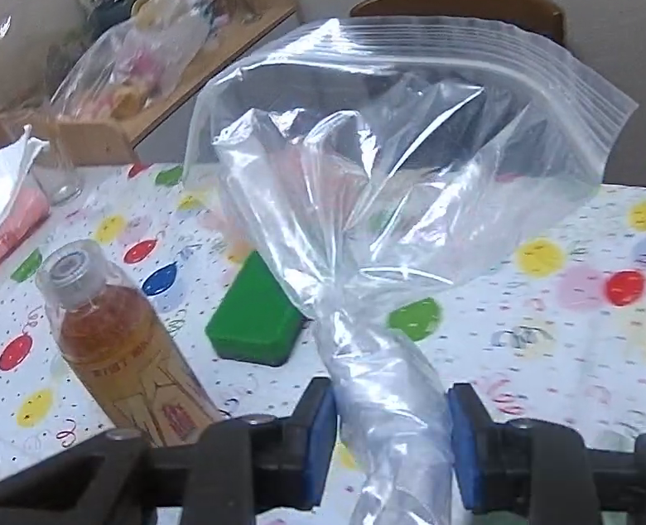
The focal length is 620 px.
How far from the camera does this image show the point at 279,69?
169 millimetres

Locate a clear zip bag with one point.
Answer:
(409, 149)

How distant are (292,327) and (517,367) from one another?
0.177 m

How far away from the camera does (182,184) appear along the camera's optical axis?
0.762m

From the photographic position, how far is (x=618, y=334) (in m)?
0.415

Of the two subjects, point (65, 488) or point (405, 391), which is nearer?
point (65, 488)

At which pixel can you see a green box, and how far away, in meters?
(256, 316), 0.495 meters

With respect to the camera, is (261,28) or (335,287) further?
(261,28)

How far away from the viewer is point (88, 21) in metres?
1.059

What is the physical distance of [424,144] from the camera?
15.5 cm

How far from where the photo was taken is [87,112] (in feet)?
2.958

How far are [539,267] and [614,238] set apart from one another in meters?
0.077

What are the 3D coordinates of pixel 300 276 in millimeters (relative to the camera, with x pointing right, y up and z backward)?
(-6, -3, -149)

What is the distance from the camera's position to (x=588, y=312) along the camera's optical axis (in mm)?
439

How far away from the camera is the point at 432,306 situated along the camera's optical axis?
1.607 feet

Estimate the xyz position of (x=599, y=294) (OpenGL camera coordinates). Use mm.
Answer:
(215, -26, -449)

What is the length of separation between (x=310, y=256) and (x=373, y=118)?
0.041 metres

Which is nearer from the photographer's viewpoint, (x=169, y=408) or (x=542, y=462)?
(x=542, y=462)

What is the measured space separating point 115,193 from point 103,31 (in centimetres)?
44.2
